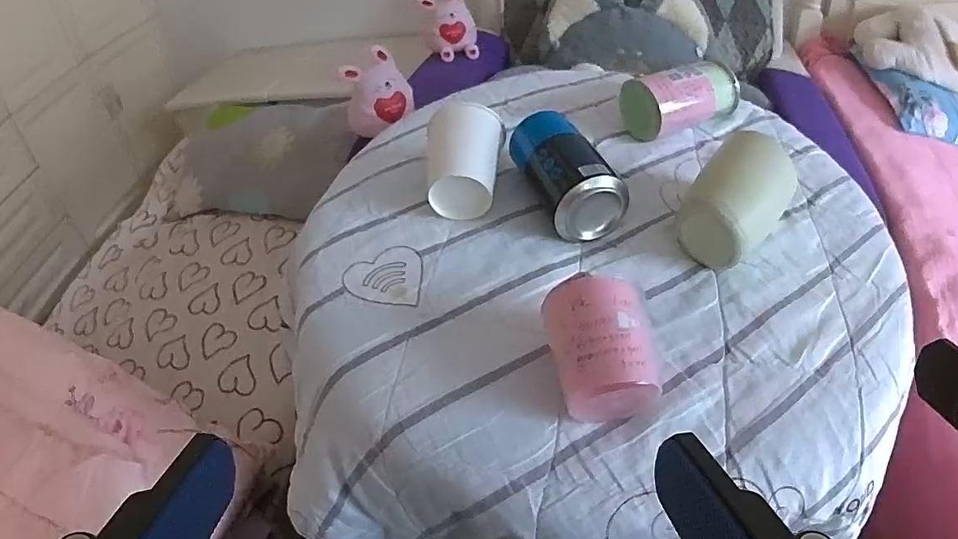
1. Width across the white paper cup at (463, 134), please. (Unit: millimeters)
57
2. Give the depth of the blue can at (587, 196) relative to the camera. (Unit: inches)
14
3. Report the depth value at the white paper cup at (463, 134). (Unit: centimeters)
41
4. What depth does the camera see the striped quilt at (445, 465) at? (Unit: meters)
0.29
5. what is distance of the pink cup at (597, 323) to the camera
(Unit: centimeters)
26
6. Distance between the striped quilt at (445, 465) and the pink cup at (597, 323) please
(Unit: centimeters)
12
